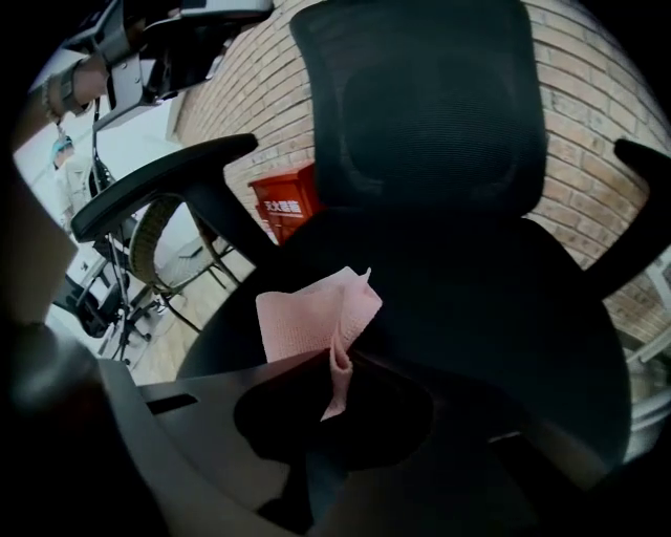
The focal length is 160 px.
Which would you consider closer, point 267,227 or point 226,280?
point 267,227

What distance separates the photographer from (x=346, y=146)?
26.4 centimetres

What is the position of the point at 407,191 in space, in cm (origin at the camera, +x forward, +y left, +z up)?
(28.7, -13.9, 14.8)

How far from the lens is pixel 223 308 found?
0.560ft

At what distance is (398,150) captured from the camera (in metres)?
0.24

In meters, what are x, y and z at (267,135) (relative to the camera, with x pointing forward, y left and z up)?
(0.627, 0.355, 0.651)

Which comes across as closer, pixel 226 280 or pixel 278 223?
pixel 278 223

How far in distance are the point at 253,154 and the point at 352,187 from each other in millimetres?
858

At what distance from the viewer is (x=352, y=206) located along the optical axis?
34.9cm

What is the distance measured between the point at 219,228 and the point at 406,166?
33.4 centimetres

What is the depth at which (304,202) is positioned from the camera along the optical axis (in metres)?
0.51

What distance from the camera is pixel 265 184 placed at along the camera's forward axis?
1.809ft

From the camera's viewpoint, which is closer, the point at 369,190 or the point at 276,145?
the point at 369,190

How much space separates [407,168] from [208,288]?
141.0 centimetres

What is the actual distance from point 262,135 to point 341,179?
71.4 centimetres

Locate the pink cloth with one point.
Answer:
[308,320]

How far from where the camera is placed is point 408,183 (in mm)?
277

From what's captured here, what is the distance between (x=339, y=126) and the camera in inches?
9.56
